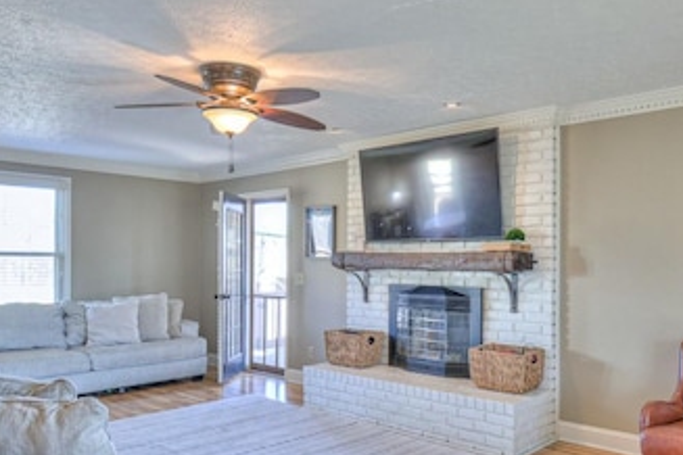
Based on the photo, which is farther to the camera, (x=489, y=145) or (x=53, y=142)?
(x=53, y=142)

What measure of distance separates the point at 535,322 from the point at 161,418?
3.18 metres

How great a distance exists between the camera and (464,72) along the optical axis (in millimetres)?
3646

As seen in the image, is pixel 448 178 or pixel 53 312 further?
pixel 53 312

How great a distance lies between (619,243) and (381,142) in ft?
7.65

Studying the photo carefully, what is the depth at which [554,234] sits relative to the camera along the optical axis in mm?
4393

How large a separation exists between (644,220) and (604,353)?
992 mm

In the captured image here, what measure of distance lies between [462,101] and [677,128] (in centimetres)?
146

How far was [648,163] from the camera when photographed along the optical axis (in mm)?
4001

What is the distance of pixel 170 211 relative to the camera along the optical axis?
7.99 meters

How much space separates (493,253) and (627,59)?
163cm

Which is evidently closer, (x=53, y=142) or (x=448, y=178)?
(x=448, y=178)

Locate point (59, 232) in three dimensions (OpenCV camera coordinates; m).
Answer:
(-3.13, 0.08, 7.11)

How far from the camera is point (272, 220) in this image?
7262 millimetres

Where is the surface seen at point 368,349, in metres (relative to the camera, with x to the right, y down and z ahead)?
(0.26, 1.10, 5.31)

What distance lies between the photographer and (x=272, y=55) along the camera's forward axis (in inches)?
133

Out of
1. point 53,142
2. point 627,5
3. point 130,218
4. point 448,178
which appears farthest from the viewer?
point 130,218

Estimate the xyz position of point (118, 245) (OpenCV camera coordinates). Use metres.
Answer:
(-2.64, 0.24, 7.51)

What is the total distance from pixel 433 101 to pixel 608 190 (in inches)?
55.9

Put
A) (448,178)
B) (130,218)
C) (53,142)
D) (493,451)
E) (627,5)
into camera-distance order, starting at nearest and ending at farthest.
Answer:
(627,5) → (493,451) → (448,178) → (53,142) → (130,218)

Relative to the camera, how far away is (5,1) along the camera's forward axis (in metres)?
2.89

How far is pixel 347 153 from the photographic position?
6.02 m

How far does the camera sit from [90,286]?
23.9ft
